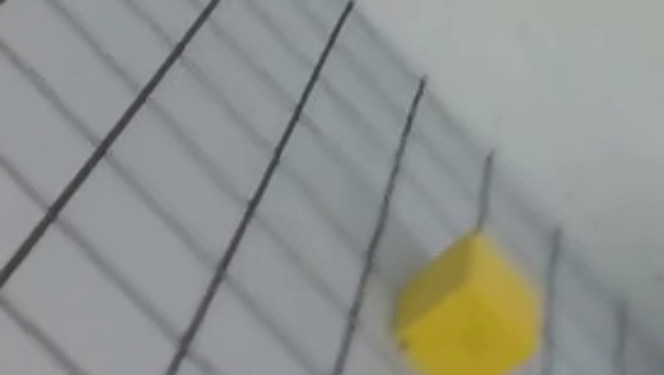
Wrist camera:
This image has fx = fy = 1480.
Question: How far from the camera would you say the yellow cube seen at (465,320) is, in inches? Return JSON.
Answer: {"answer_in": 19.0}

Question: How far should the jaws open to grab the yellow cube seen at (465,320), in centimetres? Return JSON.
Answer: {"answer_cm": 4.8}

